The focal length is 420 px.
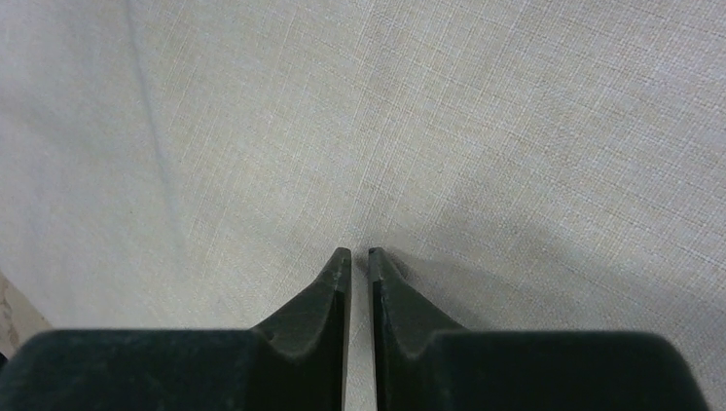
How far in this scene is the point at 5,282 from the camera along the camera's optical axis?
257mm

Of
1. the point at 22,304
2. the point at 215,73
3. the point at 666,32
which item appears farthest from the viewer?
the point at 22,304

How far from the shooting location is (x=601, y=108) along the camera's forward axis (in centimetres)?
12.0

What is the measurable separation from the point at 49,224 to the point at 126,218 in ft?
0.212

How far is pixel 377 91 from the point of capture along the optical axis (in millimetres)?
145

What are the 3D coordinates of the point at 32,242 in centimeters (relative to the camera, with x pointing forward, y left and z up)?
(24.1, 19.0, -2.1)

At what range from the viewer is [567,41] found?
0.120 metres

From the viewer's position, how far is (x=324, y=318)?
0.085 meters

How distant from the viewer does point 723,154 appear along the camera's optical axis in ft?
0.360

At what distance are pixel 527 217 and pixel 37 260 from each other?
26.4 centimetres

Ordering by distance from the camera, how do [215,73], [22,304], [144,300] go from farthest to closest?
[22,304]
[144,300]
[215,73]

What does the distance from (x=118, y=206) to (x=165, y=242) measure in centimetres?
3.5

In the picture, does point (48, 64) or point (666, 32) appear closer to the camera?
point (666, 32)

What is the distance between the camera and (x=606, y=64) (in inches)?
4.61

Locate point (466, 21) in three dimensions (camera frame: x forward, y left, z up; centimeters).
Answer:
(13.1, -3.2, 5.7)

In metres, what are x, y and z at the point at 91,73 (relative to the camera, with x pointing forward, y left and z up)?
(0.204, 0.131, 0.064)

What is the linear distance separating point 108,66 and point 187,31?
0.170ft

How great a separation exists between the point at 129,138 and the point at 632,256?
0.682 ft

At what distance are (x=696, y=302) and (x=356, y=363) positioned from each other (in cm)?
11.0

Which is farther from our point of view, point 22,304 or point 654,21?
point 22,304

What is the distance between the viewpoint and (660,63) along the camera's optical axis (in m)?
0.112

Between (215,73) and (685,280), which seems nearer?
(685,280)

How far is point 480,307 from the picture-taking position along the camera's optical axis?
0.139m
